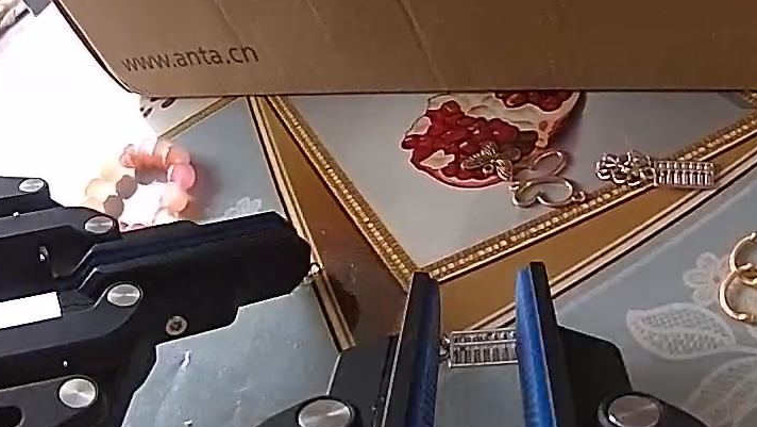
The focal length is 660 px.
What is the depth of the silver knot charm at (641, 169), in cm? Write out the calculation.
True size ≈ 3.0 cm
Opposite edges: (595, 167), (713, 173)
Apparent size = √((713 - 595)² + (173 - 167)²) = 118 px
Depth = focal length · true size / apparent size = 660 · 3.0 / 118 = 16.8 cm
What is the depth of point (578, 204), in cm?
15.9
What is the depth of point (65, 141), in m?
0.258
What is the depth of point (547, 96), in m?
0.188
